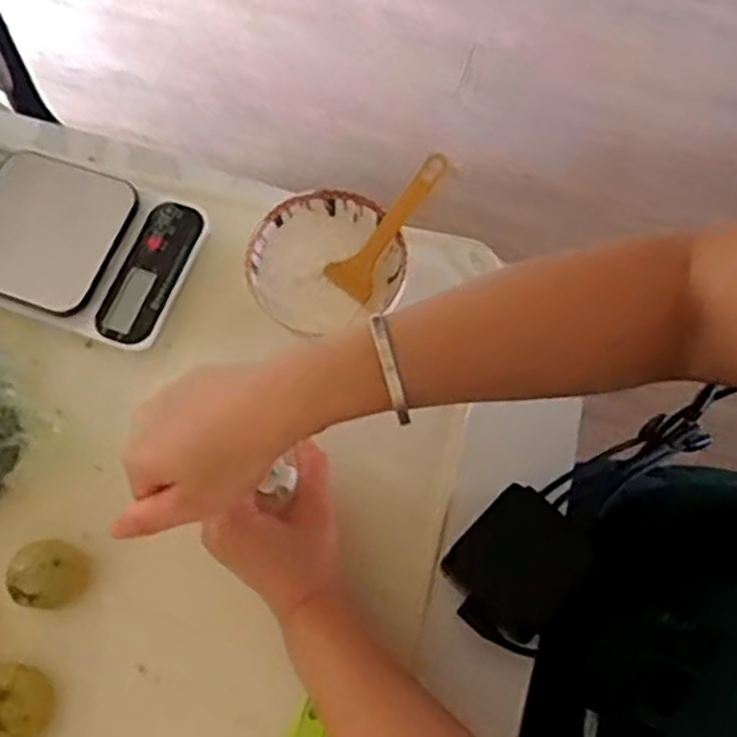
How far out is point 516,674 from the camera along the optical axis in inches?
19.81

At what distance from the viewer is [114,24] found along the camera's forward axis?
1.64 meters

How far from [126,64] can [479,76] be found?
2.406 ft

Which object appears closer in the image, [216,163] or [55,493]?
[55,493]

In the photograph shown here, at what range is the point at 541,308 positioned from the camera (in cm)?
38.9

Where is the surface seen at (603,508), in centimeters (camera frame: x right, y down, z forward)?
(16.2, 9.6, 54.3)

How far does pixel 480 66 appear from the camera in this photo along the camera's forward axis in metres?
1.56

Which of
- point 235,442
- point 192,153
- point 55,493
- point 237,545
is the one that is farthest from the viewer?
point 192,153

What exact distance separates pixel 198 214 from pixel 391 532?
294 millimetres

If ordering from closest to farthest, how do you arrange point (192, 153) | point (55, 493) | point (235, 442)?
1. point (235, 442)
2. point (55, 493)
3. point (192, 153)

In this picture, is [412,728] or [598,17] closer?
[412,728]

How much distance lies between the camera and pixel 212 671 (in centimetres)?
54.9

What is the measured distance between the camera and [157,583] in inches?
22.23

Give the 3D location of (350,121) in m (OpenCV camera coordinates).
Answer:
(-0.036, -0.500, 1.594)

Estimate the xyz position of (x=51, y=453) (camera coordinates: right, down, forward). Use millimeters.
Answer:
(-231, 62, 574)

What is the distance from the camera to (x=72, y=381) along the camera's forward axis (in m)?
0.60

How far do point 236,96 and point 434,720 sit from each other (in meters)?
1.41

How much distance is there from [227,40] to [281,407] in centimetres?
139.7

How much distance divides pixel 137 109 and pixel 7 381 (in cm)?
115.3

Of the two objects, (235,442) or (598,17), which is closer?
(235,442)

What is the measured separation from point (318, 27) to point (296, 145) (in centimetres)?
24.0

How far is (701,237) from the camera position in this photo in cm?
37.9

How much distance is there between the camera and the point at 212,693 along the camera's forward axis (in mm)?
542
